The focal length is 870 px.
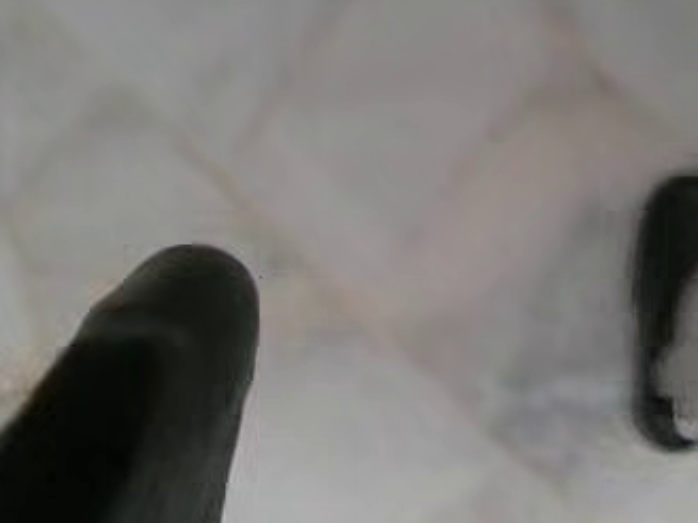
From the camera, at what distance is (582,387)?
0.598m

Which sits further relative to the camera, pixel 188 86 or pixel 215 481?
pixel 188 86

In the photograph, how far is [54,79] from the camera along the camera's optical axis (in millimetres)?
675

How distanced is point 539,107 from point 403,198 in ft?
0.379

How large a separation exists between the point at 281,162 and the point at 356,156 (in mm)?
55

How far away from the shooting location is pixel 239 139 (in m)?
0.642

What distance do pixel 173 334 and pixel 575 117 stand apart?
0.539 m

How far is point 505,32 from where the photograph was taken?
1.928 feet

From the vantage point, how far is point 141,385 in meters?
0.073

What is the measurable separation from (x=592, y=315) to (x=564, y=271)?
37mm

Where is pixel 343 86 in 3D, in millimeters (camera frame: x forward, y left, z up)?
(619, 3, 125)

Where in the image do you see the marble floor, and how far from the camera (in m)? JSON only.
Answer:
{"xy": [420, 54], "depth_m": 0.604}

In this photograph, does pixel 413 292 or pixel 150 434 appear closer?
pixel 150 434

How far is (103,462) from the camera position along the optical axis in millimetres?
66

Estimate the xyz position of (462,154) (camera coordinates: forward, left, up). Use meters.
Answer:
(0.603, -0.080, 0.076)

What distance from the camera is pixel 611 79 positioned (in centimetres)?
57.3

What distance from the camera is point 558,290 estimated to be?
595 mm

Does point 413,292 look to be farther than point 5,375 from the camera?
No
